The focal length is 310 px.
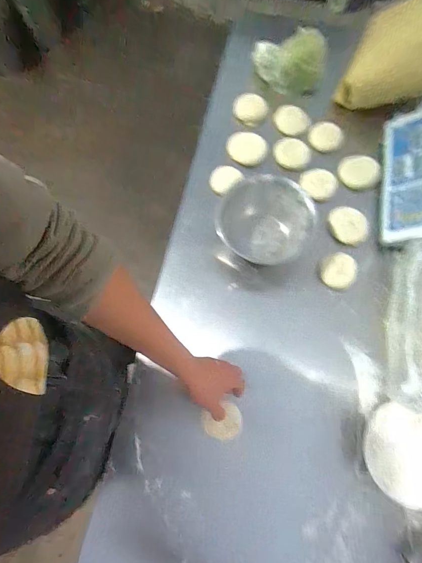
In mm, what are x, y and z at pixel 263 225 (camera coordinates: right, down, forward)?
(121, -122, 735)

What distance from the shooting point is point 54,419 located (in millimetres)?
387

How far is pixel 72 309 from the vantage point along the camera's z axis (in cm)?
38.5

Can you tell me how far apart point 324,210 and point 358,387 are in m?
0.402

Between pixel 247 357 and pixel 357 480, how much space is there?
1.024 ft

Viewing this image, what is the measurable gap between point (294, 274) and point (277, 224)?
121mm

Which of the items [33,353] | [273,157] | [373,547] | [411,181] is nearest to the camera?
[33,353]

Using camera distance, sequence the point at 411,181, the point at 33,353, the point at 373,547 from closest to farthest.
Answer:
1. the point at 33,353
2. the point at 373,547
3. the point at 411,181

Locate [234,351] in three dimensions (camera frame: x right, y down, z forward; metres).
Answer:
(0.051, 0.156, 0.666)

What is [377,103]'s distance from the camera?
0.878m

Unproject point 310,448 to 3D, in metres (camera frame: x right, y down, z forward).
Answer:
(0.207, 0.347, 0.608)

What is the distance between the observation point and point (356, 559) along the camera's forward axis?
0.509 metres

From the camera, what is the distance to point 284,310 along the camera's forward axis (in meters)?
0.695

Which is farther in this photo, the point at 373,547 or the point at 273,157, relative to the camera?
the point at 273,157

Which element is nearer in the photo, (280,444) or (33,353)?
(33,353)

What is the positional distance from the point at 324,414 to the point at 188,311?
0.357m

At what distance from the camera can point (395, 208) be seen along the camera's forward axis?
73.1 cm

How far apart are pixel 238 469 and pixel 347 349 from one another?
1.145 feet

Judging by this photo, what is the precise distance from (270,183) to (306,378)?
43.0 cm

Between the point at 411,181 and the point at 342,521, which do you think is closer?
the point at 342,521

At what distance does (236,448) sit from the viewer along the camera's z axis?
642mm

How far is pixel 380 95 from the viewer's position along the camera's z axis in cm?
85.8

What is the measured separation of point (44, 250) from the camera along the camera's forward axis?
1.072 feet
